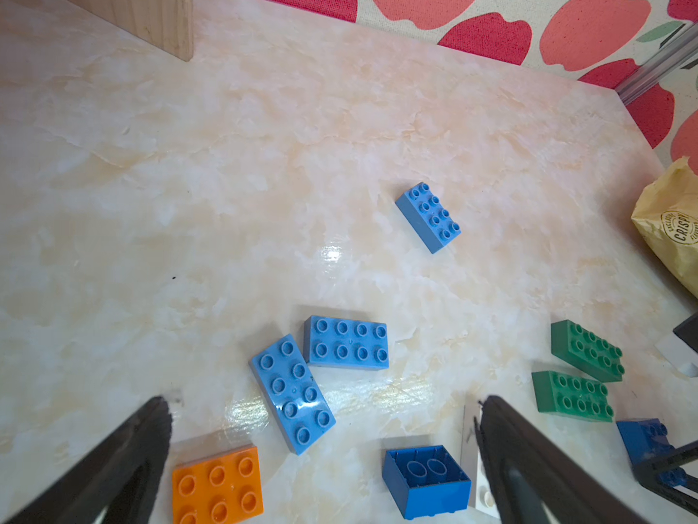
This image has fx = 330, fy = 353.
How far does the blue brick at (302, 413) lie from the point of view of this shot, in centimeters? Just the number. 21.7
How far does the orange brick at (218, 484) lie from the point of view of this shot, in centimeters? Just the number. 18.5
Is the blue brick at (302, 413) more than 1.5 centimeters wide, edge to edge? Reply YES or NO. YES
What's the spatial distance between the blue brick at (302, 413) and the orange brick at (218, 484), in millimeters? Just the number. 59
